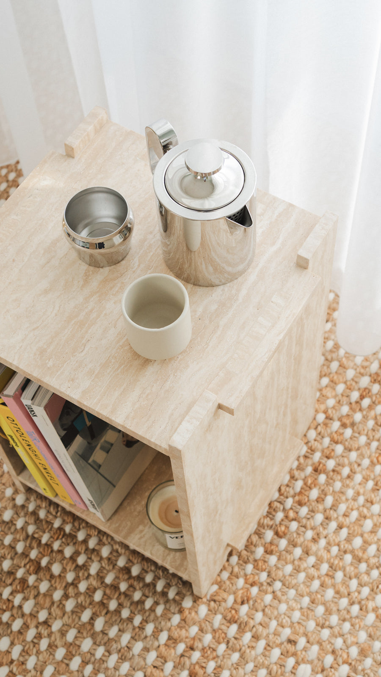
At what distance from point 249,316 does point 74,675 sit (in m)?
0.62

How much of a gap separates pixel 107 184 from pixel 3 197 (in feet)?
2.15

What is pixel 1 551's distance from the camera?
1178mm

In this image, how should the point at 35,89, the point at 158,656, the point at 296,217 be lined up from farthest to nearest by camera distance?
the point at 35,89 → the point at 158,656 → the point at 296,217

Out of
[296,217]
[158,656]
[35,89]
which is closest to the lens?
[296,217]

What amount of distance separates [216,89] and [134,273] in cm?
43

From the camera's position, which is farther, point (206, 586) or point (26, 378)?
point (206, 586)

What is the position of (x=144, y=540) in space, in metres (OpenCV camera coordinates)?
(-0.07, 0.30, 1.10)

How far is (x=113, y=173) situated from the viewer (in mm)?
959

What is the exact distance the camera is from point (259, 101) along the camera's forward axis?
3.54ft

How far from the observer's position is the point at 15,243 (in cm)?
91

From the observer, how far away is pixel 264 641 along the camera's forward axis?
108 centimetres

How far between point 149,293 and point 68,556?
0.55 meters

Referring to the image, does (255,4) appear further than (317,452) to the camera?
No

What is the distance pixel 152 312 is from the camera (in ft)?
2.78

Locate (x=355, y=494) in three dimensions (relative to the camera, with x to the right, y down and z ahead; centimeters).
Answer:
(27, 25, 119)

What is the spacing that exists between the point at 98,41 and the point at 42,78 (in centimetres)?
16

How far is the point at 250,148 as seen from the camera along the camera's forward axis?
3.99ft

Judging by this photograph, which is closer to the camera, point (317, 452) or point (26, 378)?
point (26, 378)

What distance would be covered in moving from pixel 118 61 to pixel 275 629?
938 mm

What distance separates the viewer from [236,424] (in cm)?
87

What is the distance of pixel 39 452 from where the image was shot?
1013 mm

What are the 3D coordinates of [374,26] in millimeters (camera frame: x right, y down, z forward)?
(232, -393, 918)
